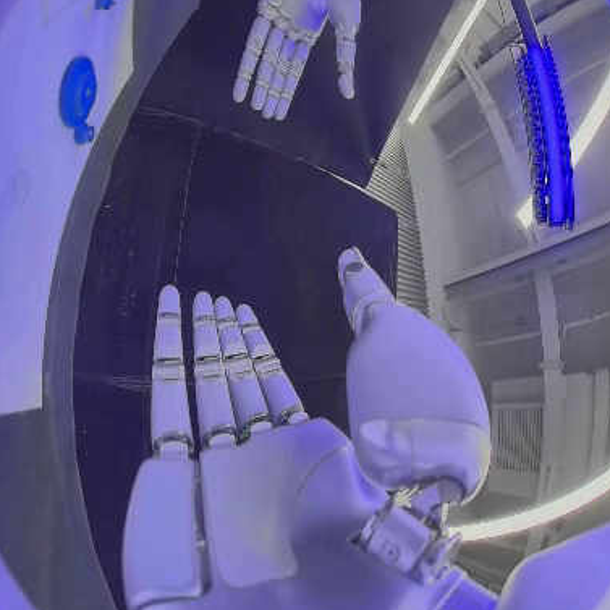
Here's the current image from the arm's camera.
Seen from the camera, the surface at (264, 292) lies at a depth of 0.816 meters.
The surface at (175, 262) is at a depth of 0.669 meters.
The surface at (135, 358) lies at a distance from the surface at (264, 292) of about 0.498 meters.
Taking depth into account, the surface at (175, 262) and the surface at (194, 191) are 0.226 meters apart.
When the surface at (135, 358) and the surface at (194, 191) are compared by camera distance, the farther is the surface at (194, 191).
From where the picture was taken, the surface at (227, 266) is about 0.761 meters away.
Looking through the camera, the surface at (162, 146) is about 0.632 meters away.
From where the picture was taken, the surface at (173, 251) is about 0.667 meters away.
